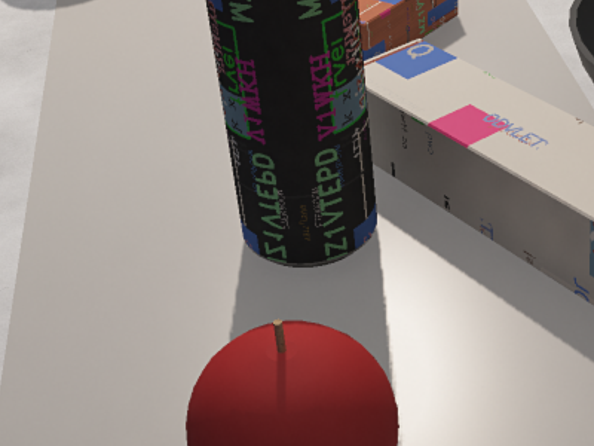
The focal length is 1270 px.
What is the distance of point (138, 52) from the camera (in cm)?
65.2

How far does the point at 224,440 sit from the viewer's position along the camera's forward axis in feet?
1.14

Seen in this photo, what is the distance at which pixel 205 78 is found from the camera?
2.037 ft

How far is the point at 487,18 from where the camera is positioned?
0.64 meters

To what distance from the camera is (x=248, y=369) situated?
0.35m
